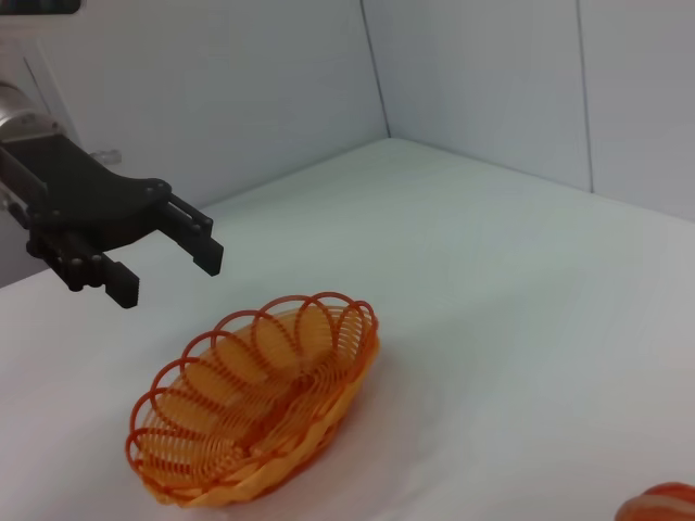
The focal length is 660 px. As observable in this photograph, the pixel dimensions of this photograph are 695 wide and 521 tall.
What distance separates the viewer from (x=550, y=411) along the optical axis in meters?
0.383

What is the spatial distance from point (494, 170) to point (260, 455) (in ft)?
1.497

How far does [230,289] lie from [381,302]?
170mm

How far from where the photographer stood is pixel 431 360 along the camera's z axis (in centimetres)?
45.4

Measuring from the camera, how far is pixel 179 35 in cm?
79.4

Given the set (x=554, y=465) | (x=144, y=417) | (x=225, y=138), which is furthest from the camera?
(x=225, y=138)

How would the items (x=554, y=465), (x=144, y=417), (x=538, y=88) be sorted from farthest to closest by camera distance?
(x=538, y=88), (x=144, y=417), (x=554, y=465)

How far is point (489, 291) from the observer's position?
0.516 meters

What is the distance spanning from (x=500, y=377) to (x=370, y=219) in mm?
312

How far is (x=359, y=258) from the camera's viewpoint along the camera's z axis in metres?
0.623

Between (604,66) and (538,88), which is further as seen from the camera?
(538,88)

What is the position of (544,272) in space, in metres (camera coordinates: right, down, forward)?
(0.150, 0.009, 0.521)

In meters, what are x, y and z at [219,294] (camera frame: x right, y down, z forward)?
(-0.129, 0.031, 0.628)

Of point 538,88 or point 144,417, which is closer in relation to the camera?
point 144,417

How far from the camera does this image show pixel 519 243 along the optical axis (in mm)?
573

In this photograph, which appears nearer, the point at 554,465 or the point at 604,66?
the point at 554,465

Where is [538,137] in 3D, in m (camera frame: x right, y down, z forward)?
(0.183, -0.125, 0.659)

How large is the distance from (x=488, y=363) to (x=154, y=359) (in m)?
0.279

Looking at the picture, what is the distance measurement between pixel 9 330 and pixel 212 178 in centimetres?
31.2

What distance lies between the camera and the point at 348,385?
39.4 cm

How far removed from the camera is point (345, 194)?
78.6cm

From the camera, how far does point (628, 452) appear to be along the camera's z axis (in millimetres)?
344

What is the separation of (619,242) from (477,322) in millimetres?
147
